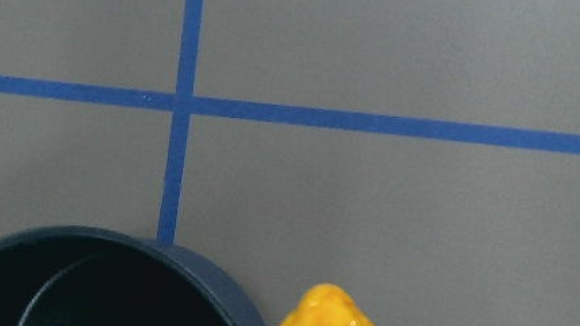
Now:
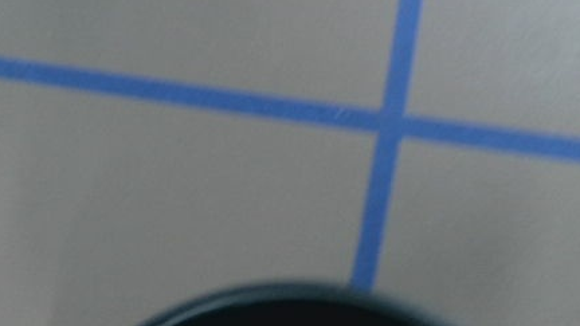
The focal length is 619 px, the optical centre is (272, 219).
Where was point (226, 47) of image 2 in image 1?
[60, 44]
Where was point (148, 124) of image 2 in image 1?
[5, 107]
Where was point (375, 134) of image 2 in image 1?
[170, 113]
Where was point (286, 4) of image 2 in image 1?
[104, 7]
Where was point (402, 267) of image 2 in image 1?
[195, 208]
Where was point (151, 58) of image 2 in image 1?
[4, 55]
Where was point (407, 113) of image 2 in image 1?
[197, 90]
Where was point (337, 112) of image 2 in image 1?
[145, 92]
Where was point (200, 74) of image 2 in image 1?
[42, 66]
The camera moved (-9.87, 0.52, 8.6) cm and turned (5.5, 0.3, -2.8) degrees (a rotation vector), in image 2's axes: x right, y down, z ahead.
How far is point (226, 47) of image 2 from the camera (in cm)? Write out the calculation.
In image 1: (60, 44)
Lens distortion: small
Without the rotation = (60, 44) rotated by (-5.5, -0.3, 2.8) degrees = (68, 96)
Parallax in x = 68 - 226 = -158 px
Pixels from centre = 68 - 272 = -204 px
Depth = (focal length · move right - pixels from centre · move ahead) / parallax = (619 · (-9.87) - (-204) · 8.6) / (-158) = (-6109.53 - (-1754.4)) / (-158) = -4355.13 / (-158) = 27.6 cm
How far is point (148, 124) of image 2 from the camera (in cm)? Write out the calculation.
In image 1: (5, 107)
Lens distortion: small
Without the rotation = (5, 107) rotated by (-5.5, -0.3, 2.8) degrees = (9, 155)
Parallax in x = 9 - 148 = -139 px
Pixels from centre = 9 - 272 = -263 px
Depth = (focal length · move right - pixels from centre · move ahead) / parallax = (619 · (-9.87) - (-263) · 8.6) / (-139) = (-6109.53 - (-2261.8)) / (-139) = -3847.73 / (-139) = 27.7 cm
